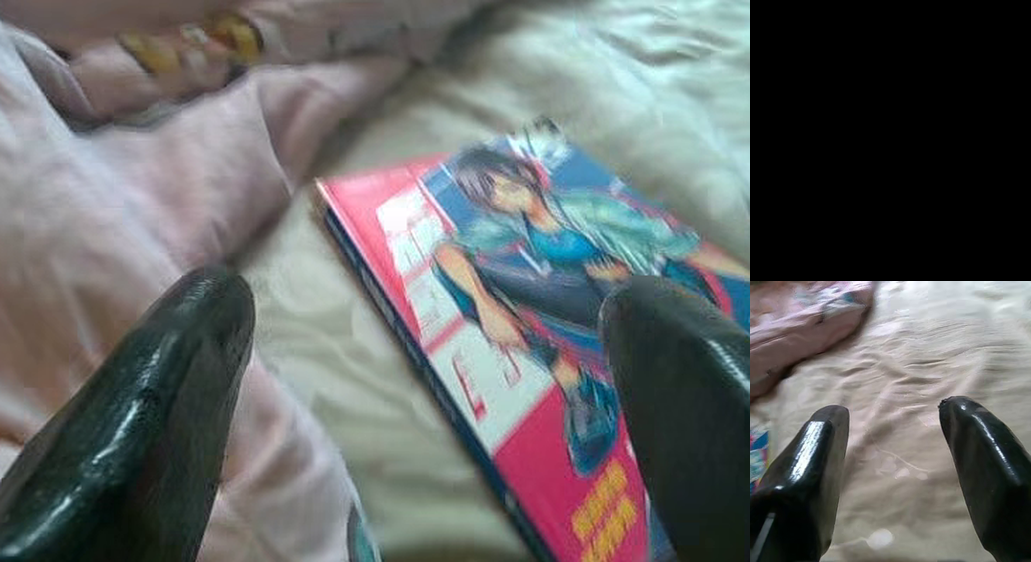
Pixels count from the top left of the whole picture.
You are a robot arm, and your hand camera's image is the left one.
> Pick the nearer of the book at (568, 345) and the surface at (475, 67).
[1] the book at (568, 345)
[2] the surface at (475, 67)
1
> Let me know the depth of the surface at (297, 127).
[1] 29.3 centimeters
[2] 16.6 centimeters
1
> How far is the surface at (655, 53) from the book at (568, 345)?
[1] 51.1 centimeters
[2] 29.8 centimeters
2
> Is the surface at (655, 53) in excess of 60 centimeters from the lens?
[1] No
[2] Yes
1
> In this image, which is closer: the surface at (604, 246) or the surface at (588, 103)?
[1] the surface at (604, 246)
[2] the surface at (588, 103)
1
